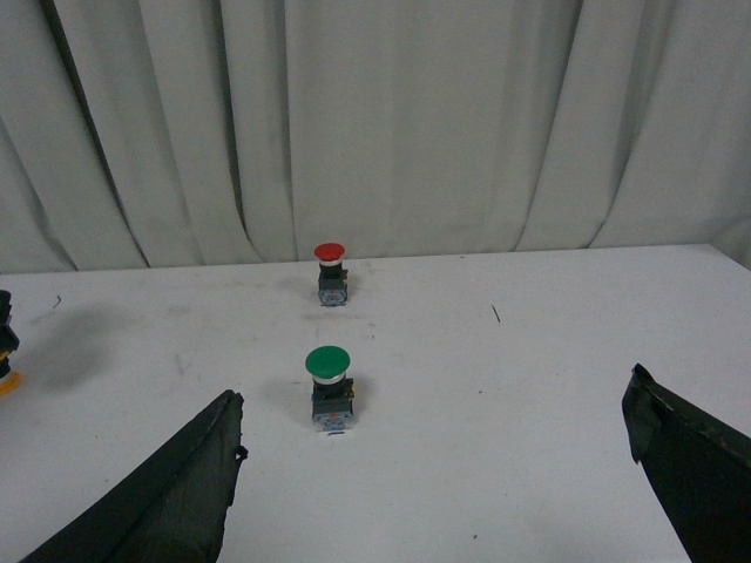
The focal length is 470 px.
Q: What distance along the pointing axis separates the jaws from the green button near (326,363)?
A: 235 millimeters
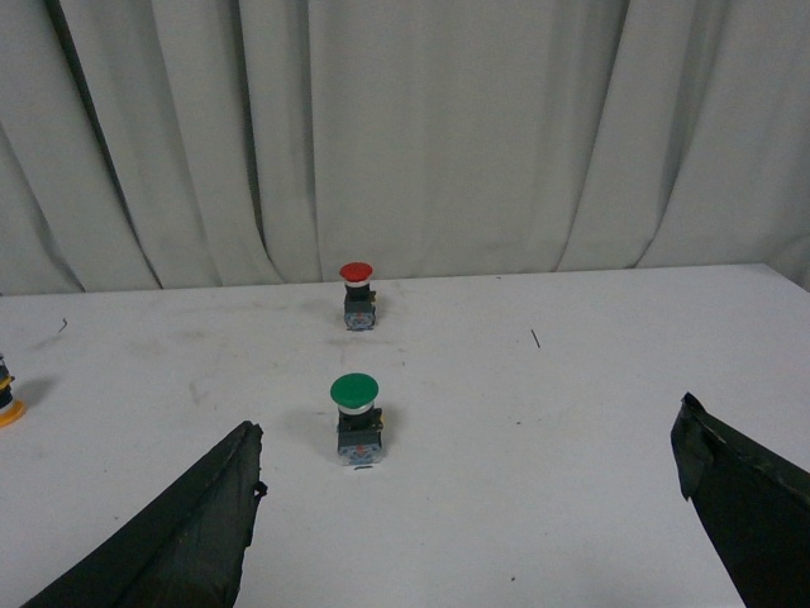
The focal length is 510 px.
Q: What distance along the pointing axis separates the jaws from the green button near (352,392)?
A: 235 millimeters
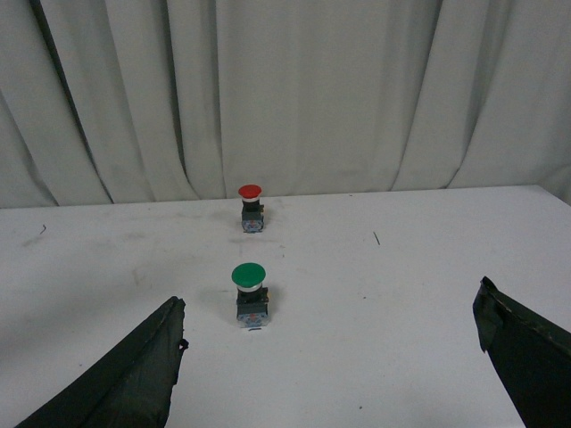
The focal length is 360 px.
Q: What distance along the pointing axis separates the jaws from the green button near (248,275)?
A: 235 millimeters
